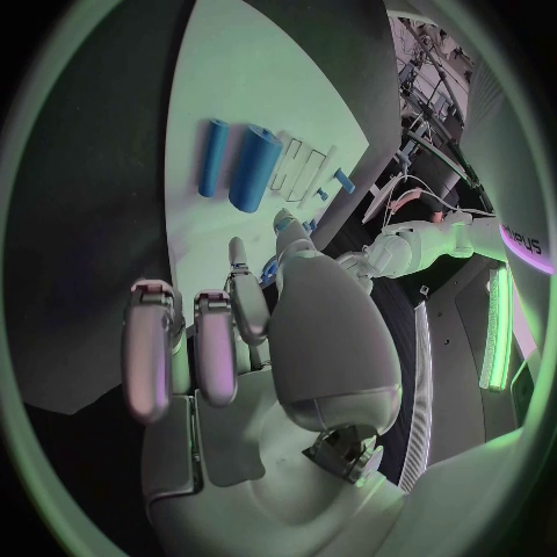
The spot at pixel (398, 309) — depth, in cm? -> 198.7 cm
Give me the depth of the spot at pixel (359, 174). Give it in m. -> 0.382 m
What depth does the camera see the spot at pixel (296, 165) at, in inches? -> 6.6 in
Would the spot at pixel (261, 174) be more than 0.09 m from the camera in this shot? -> yep
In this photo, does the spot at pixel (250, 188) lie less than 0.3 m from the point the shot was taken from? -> yep
